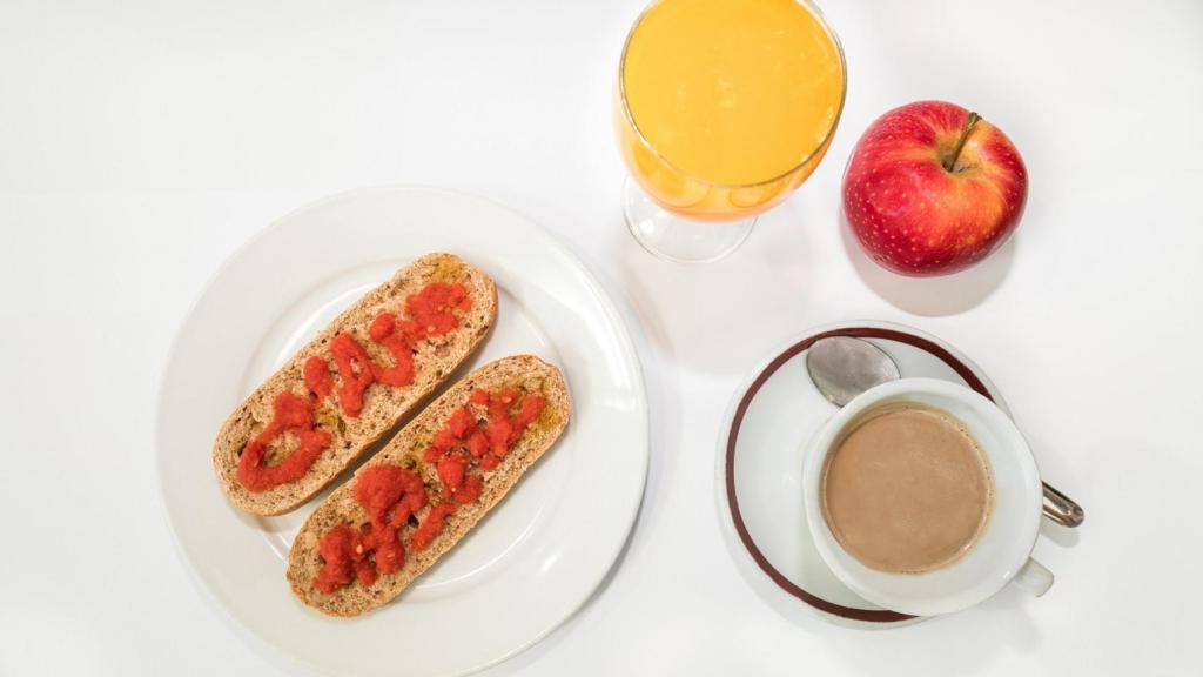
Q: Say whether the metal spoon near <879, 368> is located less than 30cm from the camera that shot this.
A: no
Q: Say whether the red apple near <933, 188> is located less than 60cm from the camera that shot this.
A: yes
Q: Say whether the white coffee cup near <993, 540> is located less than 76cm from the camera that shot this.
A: yes
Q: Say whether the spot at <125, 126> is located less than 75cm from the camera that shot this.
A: yes
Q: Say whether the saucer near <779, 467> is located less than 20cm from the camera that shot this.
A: no
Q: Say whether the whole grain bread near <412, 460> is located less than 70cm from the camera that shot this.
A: yes
